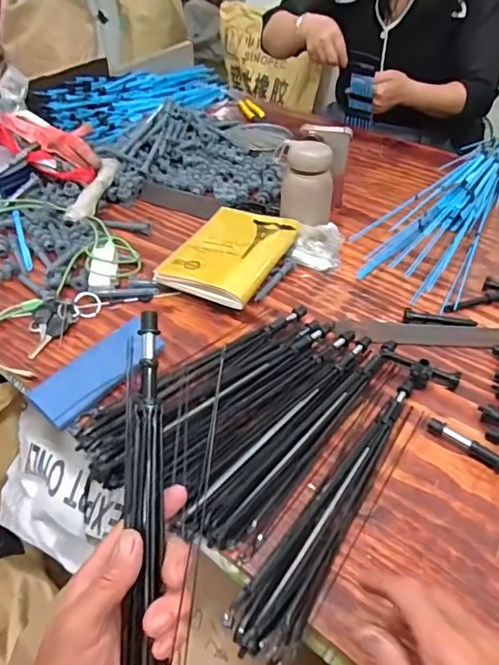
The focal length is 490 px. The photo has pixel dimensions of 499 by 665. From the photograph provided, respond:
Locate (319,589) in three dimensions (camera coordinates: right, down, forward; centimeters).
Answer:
(6.2, 22.6, 43.7)

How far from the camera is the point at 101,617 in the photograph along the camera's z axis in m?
0.301

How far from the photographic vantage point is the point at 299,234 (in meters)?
0.759

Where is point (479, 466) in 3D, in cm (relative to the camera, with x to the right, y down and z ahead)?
(24.2, 14.1, 52.0)

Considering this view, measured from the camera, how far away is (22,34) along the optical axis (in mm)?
2294

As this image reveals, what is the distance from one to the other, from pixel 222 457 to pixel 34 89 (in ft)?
3.129

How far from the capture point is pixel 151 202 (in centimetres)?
88.0

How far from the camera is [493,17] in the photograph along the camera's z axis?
101.7cm

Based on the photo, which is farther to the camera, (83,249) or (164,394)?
(83,249)

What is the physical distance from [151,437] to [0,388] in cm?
48.4

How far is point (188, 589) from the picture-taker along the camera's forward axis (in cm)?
32.9

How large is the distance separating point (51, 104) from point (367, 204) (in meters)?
0.691

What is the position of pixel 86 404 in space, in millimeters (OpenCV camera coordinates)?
(-183, 80, 556)

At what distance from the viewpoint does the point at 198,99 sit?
1.234 m

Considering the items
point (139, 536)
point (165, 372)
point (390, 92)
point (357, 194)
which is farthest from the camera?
point (390, 92)

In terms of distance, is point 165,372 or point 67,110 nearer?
point 165,372

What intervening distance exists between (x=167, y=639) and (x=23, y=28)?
2745 mm

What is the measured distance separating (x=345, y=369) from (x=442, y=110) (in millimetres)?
784

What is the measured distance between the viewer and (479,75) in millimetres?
1085

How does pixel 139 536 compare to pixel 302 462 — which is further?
pixel 302 462

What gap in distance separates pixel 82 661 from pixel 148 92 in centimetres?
117.6

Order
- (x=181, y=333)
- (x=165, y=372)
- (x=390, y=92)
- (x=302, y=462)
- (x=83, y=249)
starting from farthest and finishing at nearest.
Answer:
(x=390, y=92) > (x=83, y=249) > (x=181, y=333) > (x=165, y=372) > (x=302, y=462)

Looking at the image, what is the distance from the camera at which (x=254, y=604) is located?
1.345ft
